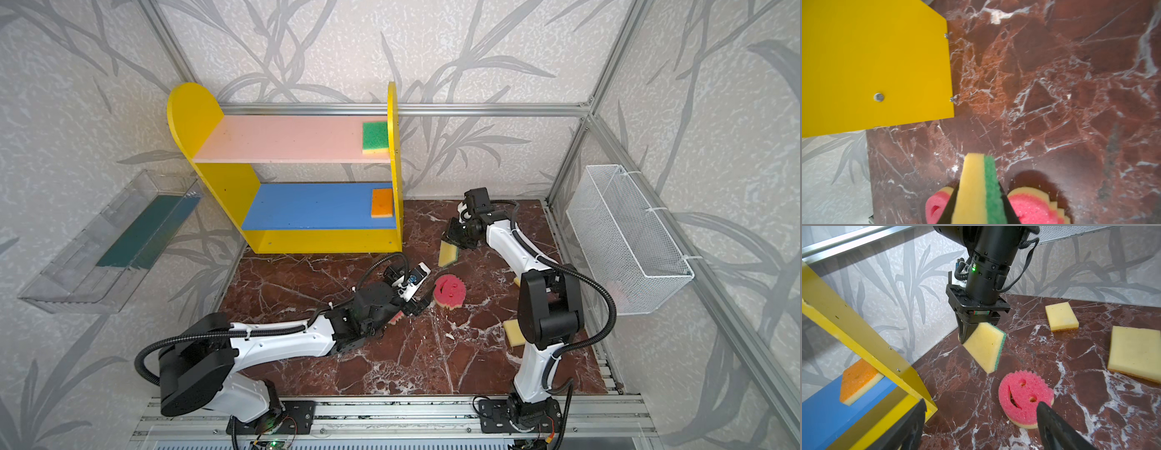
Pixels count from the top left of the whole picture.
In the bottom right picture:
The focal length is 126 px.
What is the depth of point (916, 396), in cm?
28.2
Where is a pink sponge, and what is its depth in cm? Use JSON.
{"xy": [1019, 393], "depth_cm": 25.5}
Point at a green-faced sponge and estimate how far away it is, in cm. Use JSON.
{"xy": [983, 346], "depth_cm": 20.7}
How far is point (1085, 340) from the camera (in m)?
0.329
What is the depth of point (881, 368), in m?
0.222
